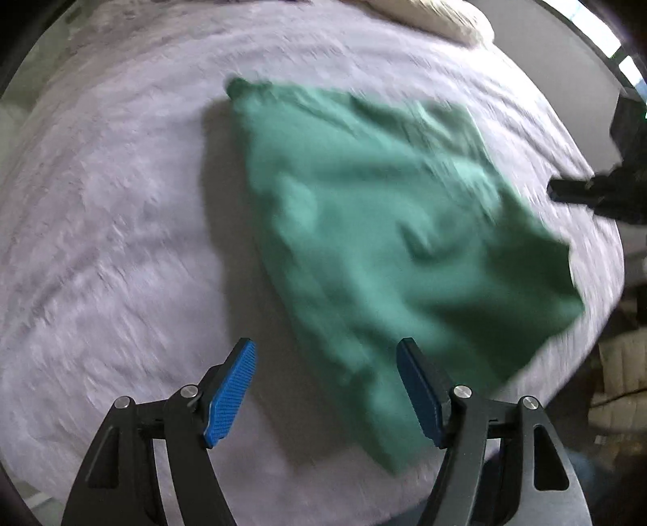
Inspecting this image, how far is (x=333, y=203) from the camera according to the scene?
6.70 inches

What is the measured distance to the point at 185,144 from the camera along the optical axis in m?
0.21

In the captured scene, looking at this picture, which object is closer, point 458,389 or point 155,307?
point 458,389

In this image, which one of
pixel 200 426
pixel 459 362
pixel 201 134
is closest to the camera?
pixel 200 426

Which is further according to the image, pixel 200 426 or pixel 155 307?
pixel 155 307

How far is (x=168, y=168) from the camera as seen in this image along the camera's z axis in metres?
0.21

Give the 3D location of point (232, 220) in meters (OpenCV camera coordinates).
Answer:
(-0.078, -0.047, 0.203)

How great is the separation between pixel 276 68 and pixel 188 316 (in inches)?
12.88

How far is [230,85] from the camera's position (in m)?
0.20

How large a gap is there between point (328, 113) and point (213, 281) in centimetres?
17.2

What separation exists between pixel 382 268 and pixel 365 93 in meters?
0.25

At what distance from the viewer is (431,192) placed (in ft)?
0.59

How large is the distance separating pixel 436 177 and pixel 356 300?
125 mm

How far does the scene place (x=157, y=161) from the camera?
20.6cm

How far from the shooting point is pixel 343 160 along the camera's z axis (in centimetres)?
17.3

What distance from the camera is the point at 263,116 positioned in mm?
178

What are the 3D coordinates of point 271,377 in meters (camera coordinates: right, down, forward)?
(-0.039, 0.077, 0.174)
